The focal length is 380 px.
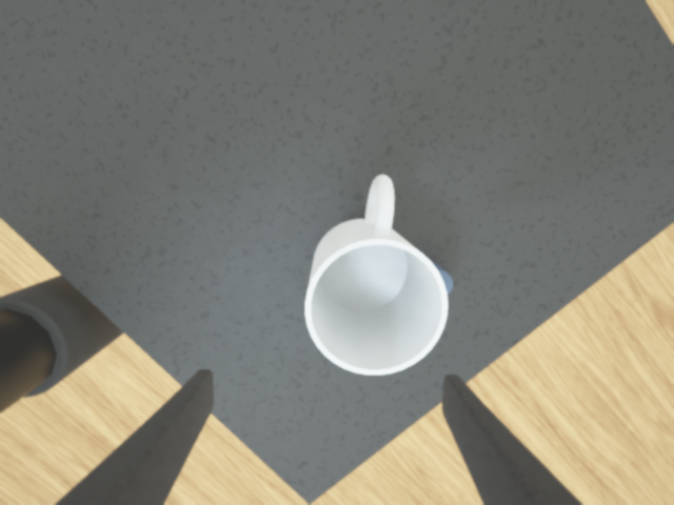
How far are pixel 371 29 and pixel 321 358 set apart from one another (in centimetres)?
27.6

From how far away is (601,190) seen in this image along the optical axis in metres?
0.318

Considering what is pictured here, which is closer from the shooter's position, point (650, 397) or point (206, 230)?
point (206, 230)

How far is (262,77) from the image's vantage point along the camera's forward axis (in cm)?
29.5

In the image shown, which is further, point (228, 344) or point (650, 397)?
point (650, 397)

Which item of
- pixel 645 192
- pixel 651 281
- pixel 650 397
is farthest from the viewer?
pixel 650 397

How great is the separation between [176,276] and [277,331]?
10.0cm

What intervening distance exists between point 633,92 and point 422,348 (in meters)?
0.275

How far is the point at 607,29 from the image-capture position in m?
0.294

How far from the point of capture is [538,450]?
53.67 inches

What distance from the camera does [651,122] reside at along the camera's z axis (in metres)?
0.308

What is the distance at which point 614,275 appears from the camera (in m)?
1.239

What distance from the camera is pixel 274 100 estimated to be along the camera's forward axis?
299 millimetres

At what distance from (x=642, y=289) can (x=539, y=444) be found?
0.646 meters

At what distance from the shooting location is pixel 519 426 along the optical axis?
1.342 metres

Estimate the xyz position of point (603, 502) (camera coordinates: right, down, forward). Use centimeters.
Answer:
(100.2, 93.9, 141.3)

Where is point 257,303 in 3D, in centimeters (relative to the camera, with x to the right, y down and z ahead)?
(-7.0, 4.5, 33.1)
